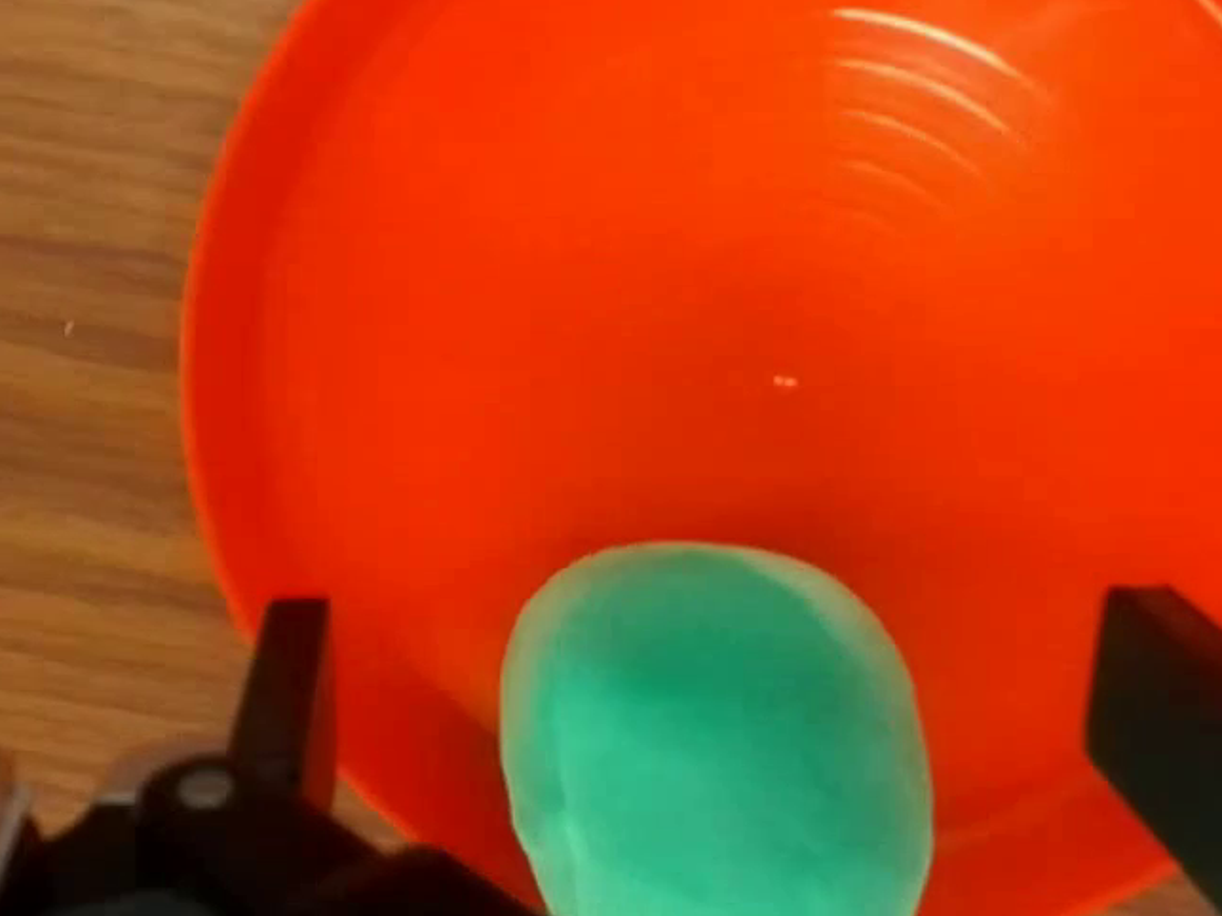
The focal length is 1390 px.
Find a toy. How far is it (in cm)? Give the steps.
Position in the image: (717, 759)
Edge pixels: (503, 765), (918, 735)
Size in pixels = √((918 - 503)² + (765 - 735)²) = 416 px
True size ≈ 5.7 cm
Distance = focal length × true size / size in pixels = 1390 × 5.7 / 416 = 19.0 cm
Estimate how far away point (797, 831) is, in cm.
17.8
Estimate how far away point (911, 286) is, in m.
0.219
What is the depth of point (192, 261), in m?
0.217
